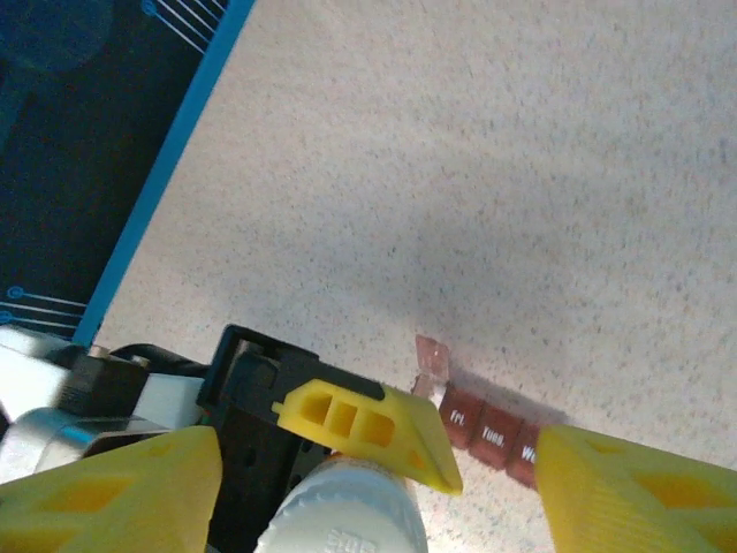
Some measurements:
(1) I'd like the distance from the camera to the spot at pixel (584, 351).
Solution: 31.8 centimetres
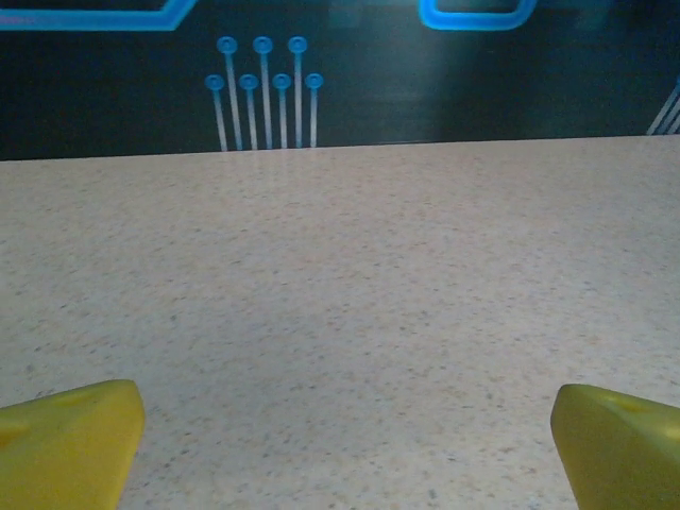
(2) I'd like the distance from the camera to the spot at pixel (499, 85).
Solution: 51.5 centimetres
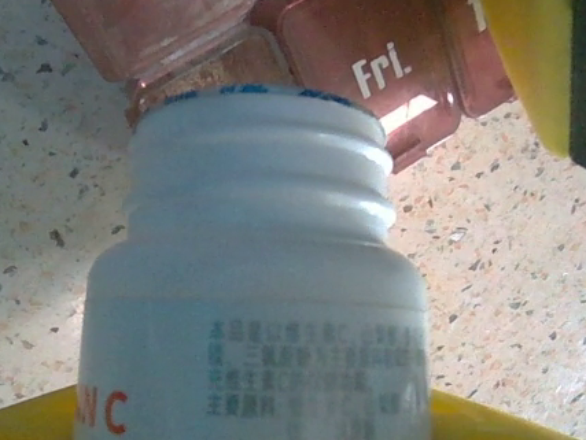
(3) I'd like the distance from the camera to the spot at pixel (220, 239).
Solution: 6.0 centimetres
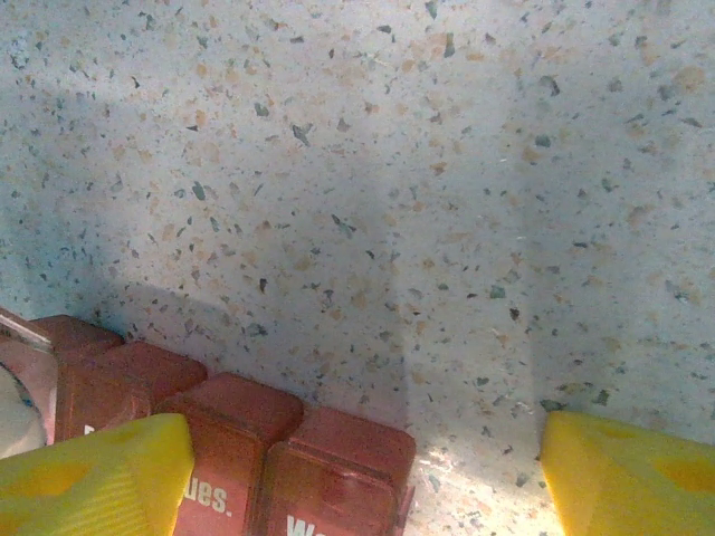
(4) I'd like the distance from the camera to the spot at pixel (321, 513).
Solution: 8.7 centimetres
